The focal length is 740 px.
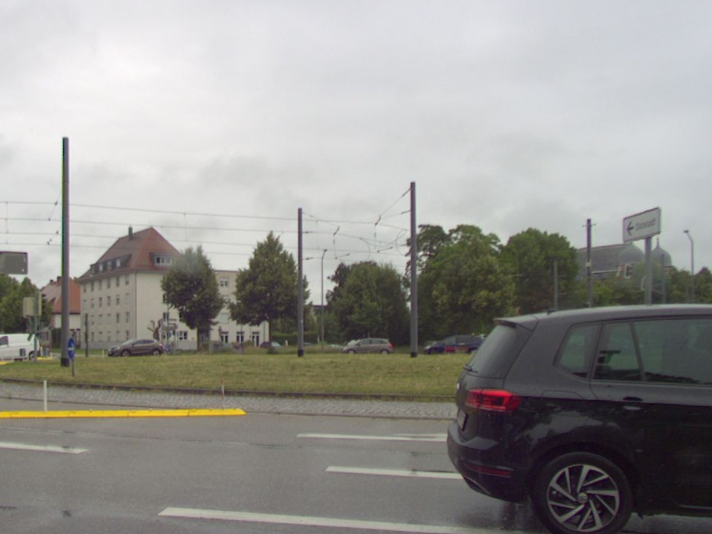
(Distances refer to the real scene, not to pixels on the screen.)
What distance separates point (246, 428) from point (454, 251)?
225 ft

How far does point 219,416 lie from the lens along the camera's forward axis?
1159 cm

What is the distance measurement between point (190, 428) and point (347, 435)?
225cm

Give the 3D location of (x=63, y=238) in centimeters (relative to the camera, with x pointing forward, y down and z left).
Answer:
(2665, -115, 1091)

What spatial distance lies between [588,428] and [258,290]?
6777 cm

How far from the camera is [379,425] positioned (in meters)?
11.0

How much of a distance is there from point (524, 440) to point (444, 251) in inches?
2874

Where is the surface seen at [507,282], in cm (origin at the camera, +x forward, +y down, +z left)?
(7459, 154, -1382)

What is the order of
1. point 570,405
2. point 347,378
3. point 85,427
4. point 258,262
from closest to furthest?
point 570,405 < point 85,427 < point 347,378 < point 258,262

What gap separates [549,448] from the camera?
5.33m

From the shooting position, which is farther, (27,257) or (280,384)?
(27,257)

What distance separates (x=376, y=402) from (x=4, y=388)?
8803 millimetres

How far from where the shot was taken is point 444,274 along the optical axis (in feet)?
249

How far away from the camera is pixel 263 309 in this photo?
2923 inches

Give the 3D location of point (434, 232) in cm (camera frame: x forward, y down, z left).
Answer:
(8207, -342, -799)

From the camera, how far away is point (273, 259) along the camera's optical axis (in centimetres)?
7394

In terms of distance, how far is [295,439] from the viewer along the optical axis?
31.0 feet

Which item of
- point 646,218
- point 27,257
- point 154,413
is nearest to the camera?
point 154,413

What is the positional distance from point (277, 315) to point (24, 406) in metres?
64.5

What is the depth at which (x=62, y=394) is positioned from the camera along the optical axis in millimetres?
14404

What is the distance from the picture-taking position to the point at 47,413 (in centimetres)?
1128

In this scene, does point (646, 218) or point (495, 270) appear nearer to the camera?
point (646, 218)

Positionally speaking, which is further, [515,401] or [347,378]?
[347,378]
